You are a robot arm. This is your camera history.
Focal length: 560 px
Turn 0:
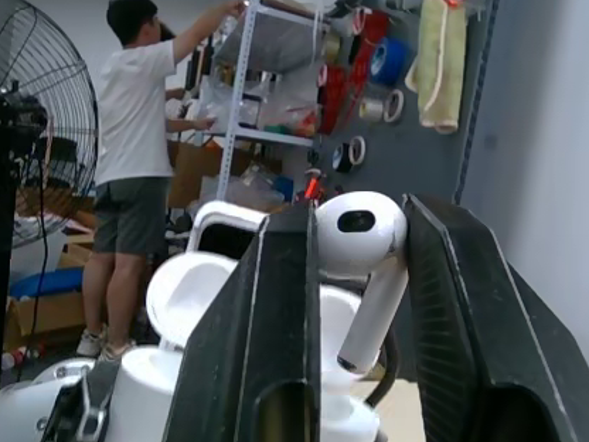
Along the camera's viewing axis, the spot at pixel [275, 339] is sixty-four millimetres out.
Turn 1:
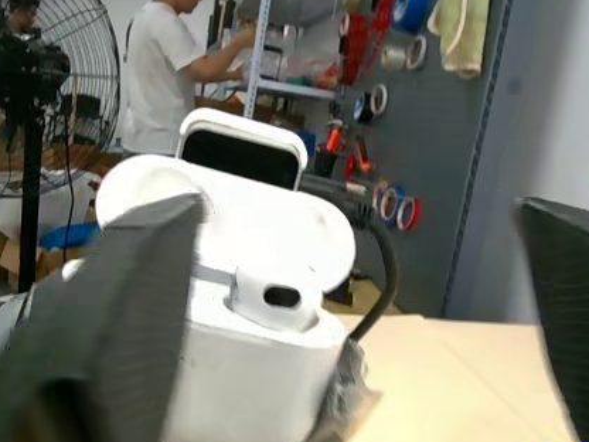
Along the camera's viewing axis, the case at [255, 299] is one hundred fifty-seven millimetres out.
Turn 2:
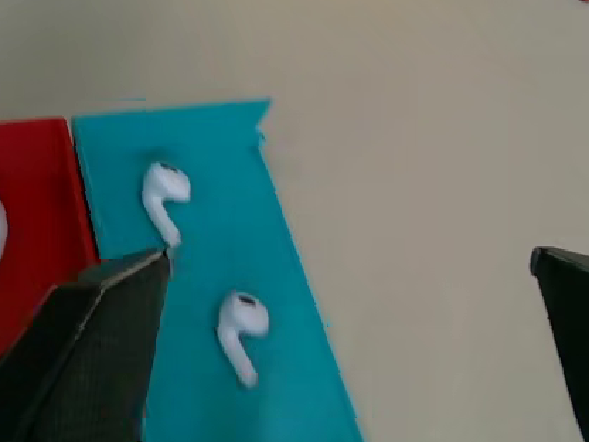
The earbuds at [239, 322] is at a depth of two hundred four millimetres.
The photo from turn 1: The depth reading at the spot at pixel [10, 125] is one thousand two hundred twenty-four millimetres.
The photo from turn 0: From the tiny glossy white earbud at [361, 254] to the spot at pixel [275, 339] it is thirty-six millimetres.
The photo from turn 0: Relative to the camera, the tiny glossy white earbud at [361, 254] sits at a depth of ninety-seven millimetres.
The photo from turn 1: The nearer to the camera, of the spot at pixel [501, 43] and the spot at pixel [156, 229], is the spot at pixel [156, 229].
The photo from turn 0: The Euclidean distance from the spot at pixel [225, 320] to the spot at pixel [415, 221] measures thirty-nine millimetres.
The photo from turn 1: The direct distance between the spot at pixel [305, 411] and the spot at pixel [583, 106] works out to one thousand seventy-four millimetres.
